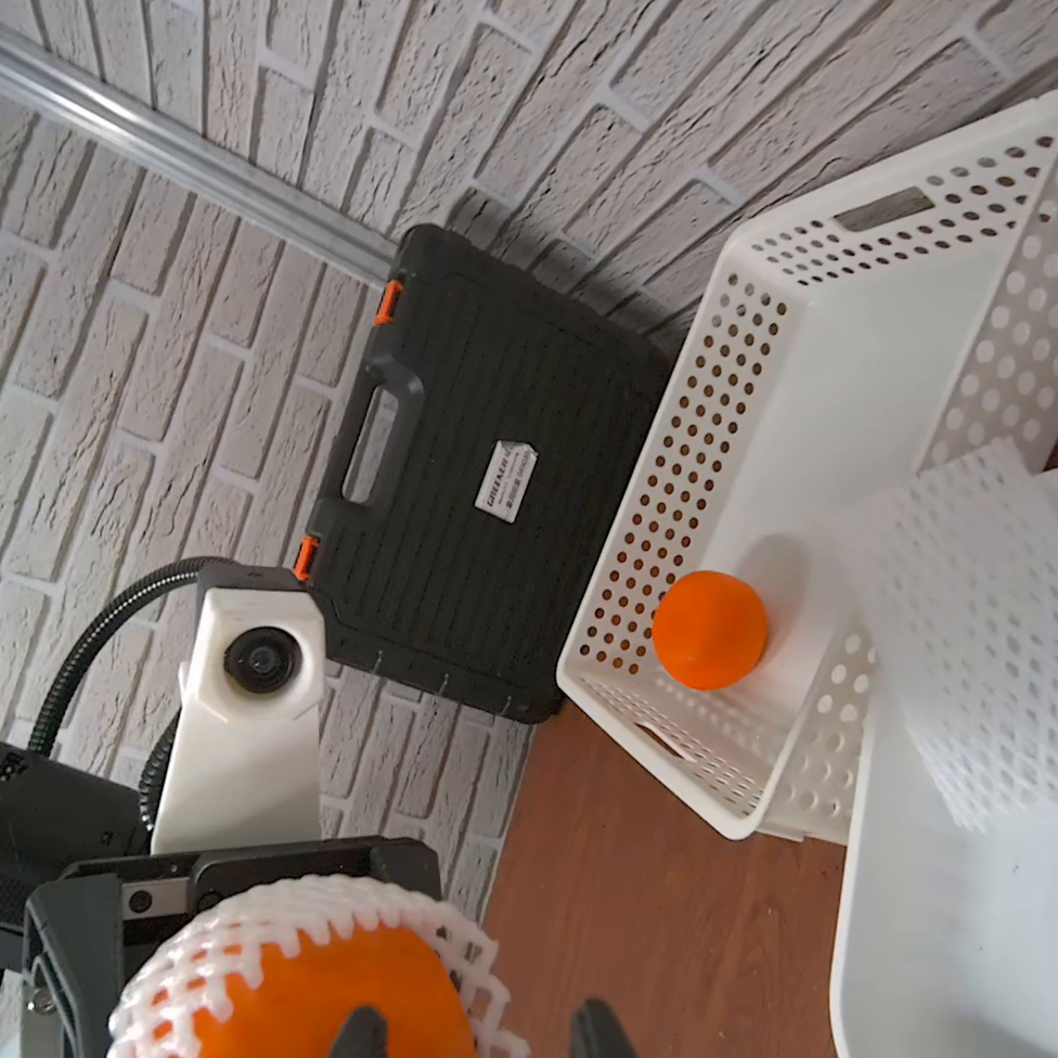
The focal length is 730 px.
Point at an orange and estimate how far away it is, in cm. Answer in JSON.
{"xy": [709, 613], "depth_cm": 47.0}
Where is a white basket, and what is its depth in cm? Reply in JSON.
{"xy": [912, 306], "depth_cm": 44.8}
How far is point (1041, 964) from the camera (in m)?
0.29
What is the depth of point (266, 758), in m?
0.22
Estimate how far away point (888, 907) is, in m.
0.30
